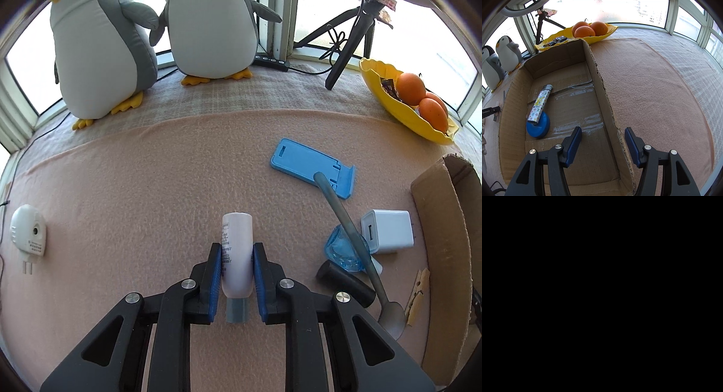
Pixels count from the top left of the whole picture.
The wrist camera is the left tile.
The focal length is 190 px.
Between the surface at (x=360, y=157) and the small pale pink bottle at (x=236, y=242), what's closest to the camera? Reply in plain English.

The small pale pink bottle at (x=236, y=242) is closer.

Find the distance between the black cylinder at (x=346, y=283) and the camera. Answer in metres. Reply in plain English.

Depth: 0.10 m.

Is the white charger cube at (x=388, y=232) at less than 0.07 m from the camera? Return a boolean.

False

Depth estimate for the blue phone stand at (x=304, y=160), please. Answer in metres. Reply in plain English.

0.15 m, roughly.

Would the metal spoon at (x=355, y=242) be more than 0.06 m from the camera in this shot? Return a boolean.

True

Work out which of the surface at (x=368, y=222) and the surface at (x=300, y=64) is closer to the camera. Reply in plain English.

The surface at (x=368, y=222) sits closer.

